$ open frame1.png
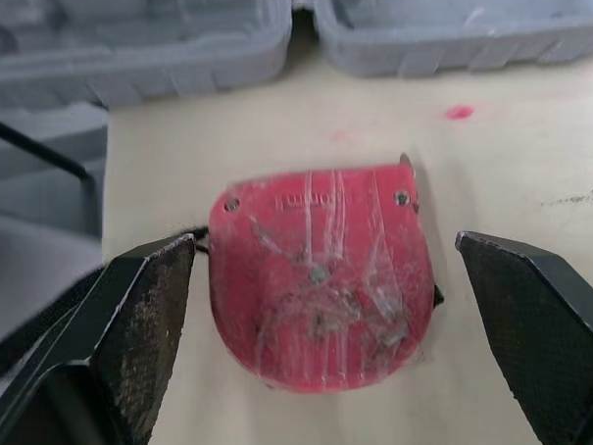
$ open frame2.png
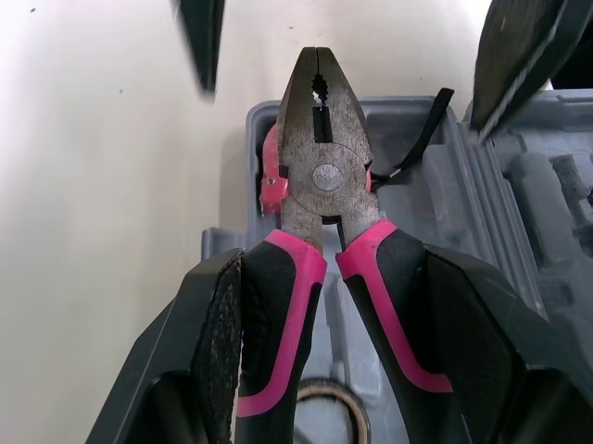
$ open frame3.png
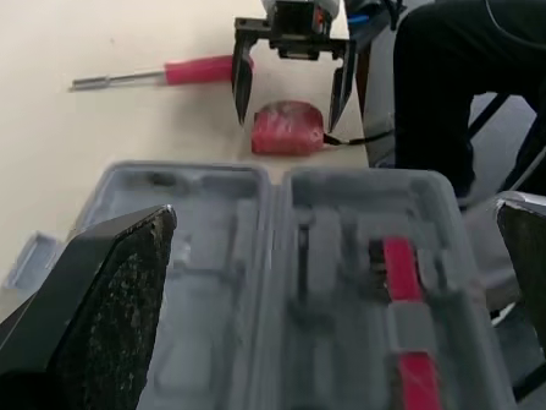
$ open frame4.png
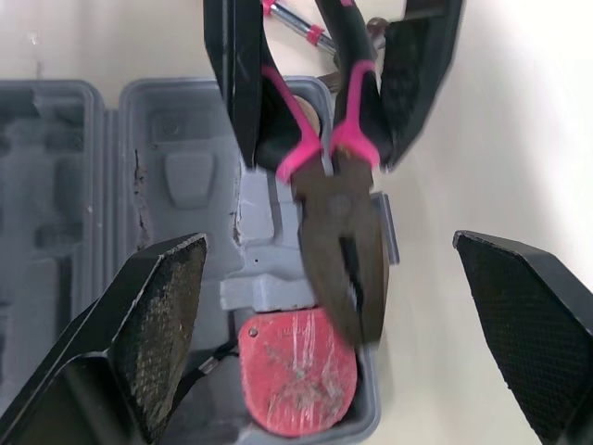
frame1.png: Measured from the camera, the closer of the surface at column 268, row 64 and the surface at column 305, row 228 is the surface at column 305, row 228.
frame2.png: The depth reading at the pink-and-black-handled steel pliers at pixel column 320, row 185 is 10.3 cm.
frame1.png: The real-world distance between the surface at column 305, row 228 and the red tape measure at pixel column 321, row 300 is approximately 1.9 cm.
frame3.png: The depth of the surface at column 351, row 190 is 33.2 cm.
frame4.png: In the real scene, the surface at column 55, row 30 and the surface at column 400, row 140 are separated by 23.0 cm, point to point.
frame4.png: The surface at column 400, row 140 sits 12.2 cm from the camera.
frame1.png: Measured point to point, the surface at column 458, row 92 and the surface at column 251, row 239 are 9.7 cm apart.
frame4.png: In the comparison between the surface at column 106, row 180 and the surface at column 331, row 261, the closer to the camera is the surface at column 331, row 261.
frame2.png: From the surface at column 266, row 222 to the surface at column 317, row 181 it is 8.5 cm.
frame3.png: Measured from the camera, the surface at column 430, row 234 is 29.8 cm away.
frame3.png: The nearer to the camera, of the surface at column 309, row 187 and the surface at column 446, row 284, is the surface at column 446, row 284.
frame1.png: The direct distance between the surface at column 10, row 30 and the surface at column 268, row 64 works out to 10.1 cm.
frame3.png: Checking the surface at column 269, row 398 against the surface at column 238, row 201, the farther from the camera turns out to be the surface at column 238, row 201.
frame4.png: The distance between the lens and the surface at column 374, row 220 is 11.5 cm.
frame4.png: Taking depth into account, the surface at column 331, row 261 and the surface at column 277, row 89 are 6.0 cm apart.
